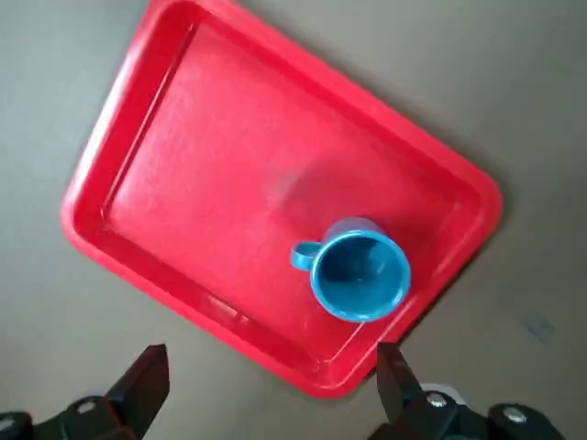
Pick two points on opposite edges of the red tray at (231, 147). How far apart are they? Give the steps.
True size ≈ 33.0 cm
Edge pixels: (110, 95), (426, 307)
Apparent size = √((426 - 110)² + (307 - 95)²) = 381 px
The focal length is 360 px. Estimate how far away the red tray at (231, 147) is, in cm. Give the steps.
Distance = focal length × true size / apparent size = 360 × 33.0 / 381 = 31.2 cm
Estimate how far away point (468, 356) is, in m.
0.358
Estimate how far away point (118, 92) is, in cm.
29.6
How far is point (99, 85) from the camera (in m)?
0.327
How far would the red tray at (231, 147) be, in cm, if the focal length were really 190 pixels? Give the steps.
Distance = focal length × true size / apparent size = 190 × 33.0 / 381 = 16.5 cm
